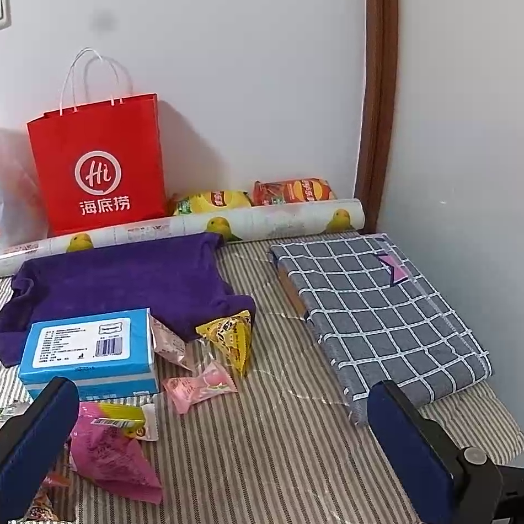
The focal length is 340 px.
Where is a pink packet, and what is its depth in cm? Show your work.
Pixel: (187, 389)
Edges: (171, 398), (228, 374)
Apparent size = √((228 - 171)² + (398 - 374)²) = 62 px
Physical size ≈ 6.8 cm
Distance = focal length × physical size / apparent size = 340 × 6.8 / 62 = 37.3 cm
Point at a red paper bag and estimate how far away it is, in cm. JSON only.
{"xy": [99, 153], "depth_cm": 52.1}
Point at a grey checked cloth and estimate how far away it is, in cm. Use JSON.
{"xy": [380, 322], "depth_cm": 41.4}
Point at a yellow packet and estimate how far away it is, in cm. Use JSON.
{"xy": [230, 332], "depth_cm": 36.9}
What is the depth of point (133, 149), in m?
0.532
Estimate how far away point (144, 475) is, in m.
0.257
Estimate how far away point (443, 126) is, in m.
0.476
